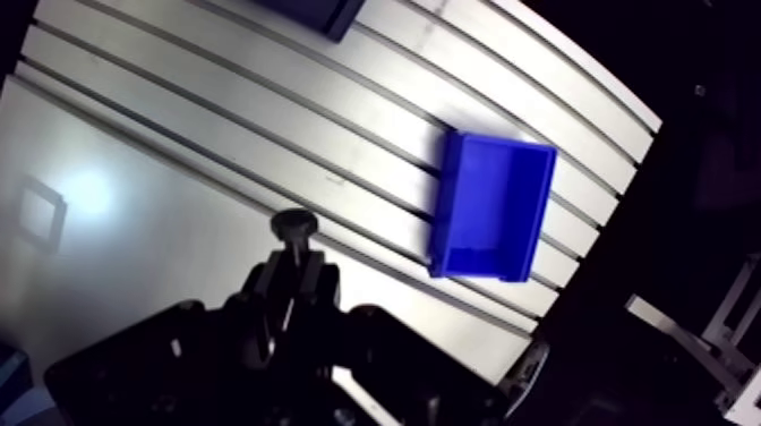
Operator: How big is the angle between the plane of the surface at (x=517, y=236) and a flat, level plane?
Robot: about 84°
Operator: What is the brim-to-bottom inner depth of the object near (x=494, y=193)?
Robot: about 2.8 inches
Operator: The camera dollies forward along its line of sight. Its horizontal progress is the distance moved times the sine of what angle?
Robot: about 16°
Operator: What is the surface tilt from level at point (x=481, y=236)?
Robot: about 1°
